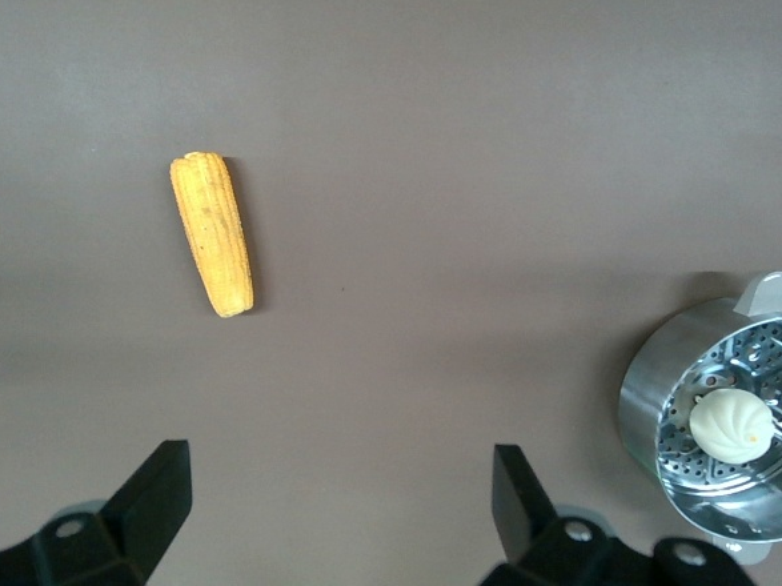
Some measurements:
From the hand's current position, the perforated steel steamer basket at (x=656, y=400) is to the right.
The forward offset of the perforated steel steamer basket at (x=656, y=400) from the gripper's fingertips along the approach axis is 0.315 m.
